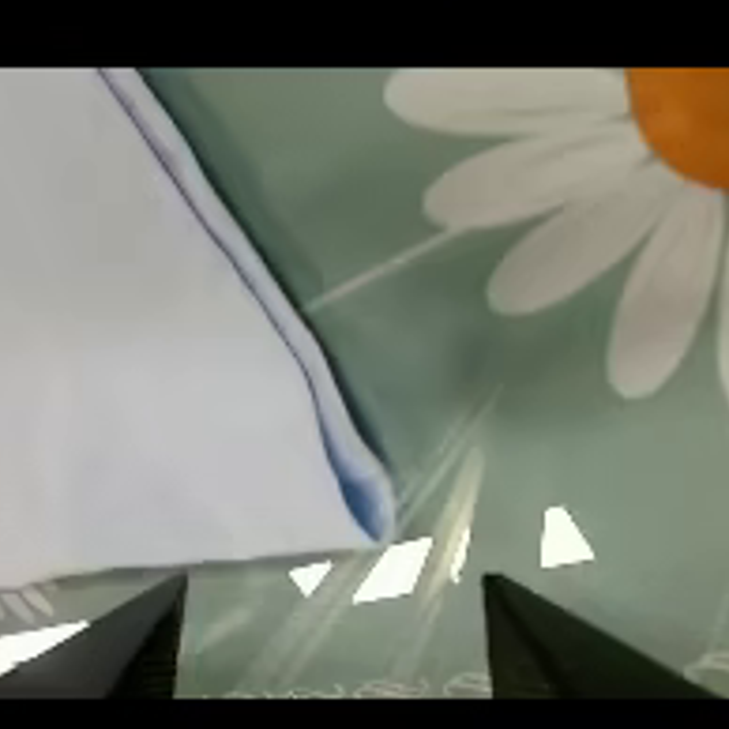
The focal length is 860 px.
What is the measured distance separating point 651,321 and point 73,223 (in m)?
0.145

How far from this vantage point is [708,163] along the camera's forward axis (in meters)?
0.148

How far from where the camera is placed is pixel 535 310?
17.8 cm

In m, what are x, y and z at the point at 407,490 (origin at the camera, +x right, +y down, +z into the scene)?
(0.011, 0.033, 0.223)

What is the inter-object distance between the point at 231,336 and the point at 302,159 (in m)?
0.056

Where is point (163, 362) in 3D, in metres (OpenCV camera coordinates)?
(-0.056, -0.001, 0.238)

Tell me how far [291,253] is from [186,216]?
29 mm

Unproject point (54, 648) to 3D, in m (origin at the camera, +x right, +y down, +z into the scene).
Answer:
(-0.054, 0.049, 0.144)

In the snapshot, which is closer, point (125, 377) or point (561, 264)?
point (561, 264)

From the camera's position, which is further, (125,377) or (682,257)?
(125,377)

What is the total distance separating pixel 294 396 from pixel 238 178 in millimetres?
58

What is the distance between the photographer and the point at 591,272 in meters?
0.168

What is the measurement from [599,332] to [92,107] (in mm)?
124

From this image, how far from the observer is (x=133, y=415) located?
25.7cm

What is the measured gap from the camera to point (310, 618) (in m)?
0.275

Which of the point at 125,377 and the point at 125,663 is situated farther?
the point at 125,377

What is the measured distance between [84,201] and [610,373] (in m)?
0.134

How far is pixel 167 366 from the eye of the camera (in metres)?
0.238

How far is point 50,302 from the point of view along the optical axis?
24.6 centimetres

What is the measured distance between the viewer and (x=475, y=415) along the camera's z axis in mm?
200

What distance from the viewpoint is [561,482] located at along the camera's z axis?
19.9 cm
